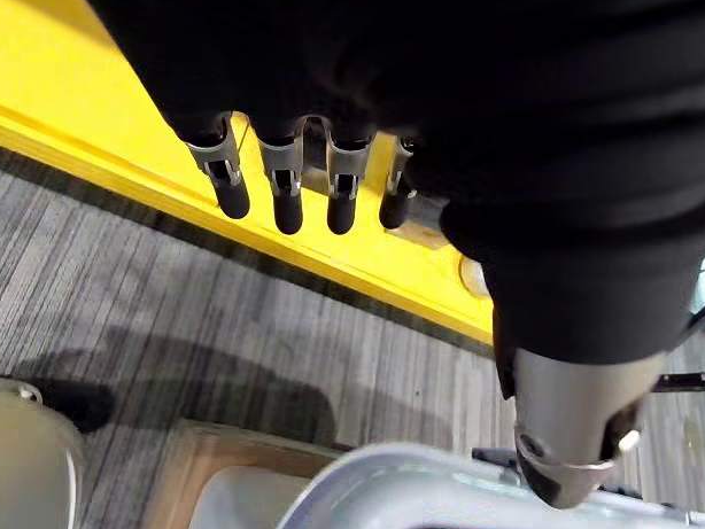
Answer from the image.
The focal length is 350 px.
Question: i need the depth for the spot at (556, 499)
Give it in millimetres.
Answer: Close to 105 mm.

Question: Report the depth value at the spot at (117, 429). Give it in millimetres.
Answer: It's 461 mm away.

Question: So how far away from us is the spot at (364, 280) in this picture? Give it in millimetres.
Answer: Maybe 471 mm.

Question: From the spot at (116, 409), how far is the spot at (117, 429)? Give it in millimetres.
Answer: That's roughly 27 mm.

Question: What distance is the spot at (365, 137) from the camera at? Give it in millimetres.
Answer: The depth is 120 mm.

Question: Please tell me whether the spot at (116, 409) or the spot at (644, 393) is farther from the camera.
Answer: That's the spot at (116, 409).

